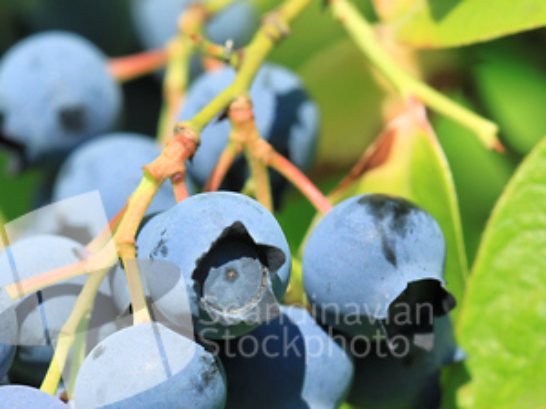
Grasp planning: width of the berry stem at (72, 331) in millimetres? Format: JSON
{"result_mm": 2}

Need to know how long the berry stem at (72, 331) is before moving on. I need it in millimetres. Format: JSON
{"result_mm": 13}

